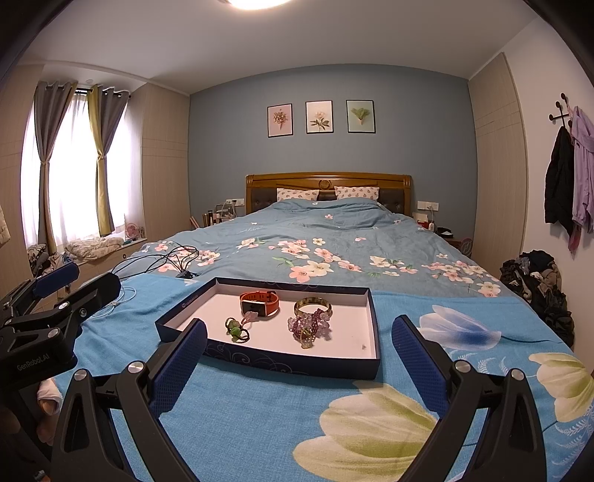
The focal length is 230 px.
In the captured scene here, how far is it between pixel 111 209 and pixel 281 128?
7.103 ft

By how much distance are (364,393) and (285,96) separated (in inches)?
109.11

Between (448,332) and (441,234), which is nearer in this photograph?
(448,332)

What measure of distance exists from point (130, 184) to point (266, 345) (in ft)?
9.009

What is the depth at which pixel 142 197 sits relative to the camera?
6.644ft

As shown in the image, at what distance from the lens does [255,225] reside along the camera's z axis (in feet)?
4.975

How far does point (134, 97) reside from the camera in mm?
1690

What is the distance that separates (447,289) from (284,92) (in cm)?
259.1

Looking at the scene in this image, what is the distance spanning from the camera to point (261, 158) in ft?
7.959

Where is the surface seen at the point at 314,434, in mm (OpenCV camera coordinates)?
(14, 158, 157)

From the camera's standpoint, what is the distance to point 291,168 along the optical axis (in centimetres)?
237.9

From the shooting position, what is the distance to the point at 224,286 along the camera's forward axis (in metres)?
0.434

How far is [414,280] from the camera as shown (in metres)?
0.651

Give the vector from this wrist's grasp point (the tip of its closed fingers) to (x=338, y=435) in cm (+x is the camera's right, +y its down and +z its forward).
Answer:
(3.5, 12.2, 2.4)

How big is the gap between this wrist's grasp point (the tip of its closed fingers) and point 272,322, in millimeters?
221

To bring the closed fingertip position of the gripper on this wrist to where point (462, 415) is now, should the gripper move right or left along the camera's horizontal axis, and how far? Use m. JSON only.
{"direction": "right", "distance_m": 0.045}

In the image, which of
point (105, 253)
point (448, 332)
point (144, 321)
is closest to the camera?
point (448, 332)

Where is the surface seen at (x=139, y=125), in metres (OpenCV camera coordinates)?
(-1.781, -1.479, 1.779)

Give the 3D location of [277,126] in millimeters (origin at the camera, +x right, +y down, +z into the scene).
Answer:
(-234, -1471, 2269)

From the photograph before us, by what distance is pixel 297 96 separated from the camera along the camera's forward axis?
2.108 m

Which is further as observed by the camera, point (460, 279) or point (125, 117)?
point (125, 117)

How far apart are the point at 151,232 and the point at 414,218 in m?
2.930

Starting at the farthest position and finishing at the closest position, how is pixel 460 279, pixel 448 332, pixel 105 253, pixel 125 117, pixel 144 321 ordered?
pixel 125 117
pixel 105 253
pixel 460 279
pixel 144 321
pixel 448 332

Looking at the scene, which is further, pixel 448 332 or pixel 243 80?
pixel 243 80

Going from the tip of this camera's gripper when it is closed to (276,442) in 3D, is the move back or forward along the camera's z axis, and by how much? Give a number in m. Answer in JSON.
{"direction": "forward", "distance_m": 0.019}

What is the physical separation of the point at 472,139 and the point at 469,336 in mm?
2669

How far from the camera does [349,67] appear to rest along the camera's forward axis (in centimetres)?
185.7
